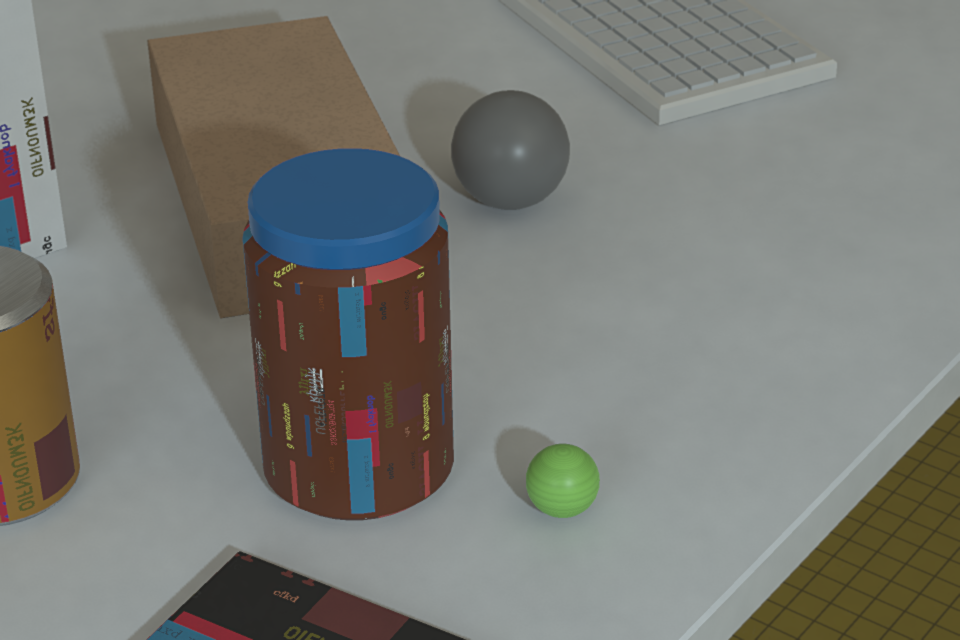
Q: How far does the ball seen at (510, 150) lie from the point of view of this shot (centimeters)? Format: JSON
A: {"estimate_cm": 112.7}
Q: At what distance from the camera does the jar seen at (350, 332) appear (centimeters)? Format: JSON
A: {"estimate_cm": 87.8}
Q: is point (942, 406) nearer to camera compared to point (498, 71)
Format: JSON
A: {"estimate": true}
Q: Which lies at the greater depth: point (544, 533) or point (111, 143)? Format: JSON
A: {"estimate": "point (111, 143)"}
Q: distance from camera to point (644, 70) (centimeters)? Format: JSON
A: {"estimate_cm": 127.6}
